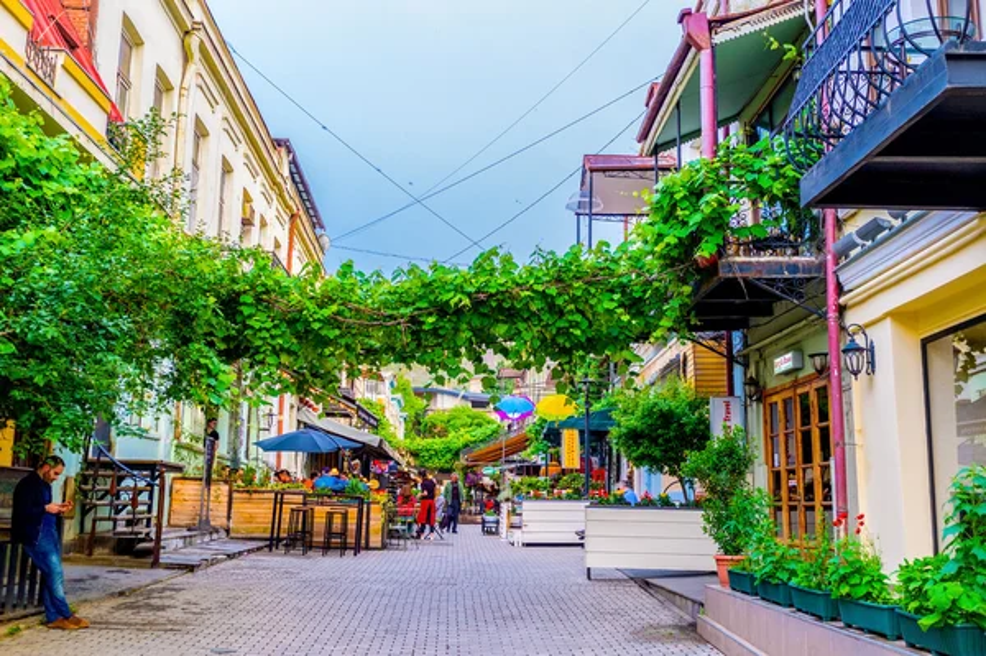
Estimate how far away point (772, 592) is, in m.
7.516
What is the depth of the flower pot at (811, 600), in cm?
660.5
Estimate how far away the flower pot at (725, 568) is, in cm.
923.4
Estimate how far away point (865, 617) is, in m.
5.742
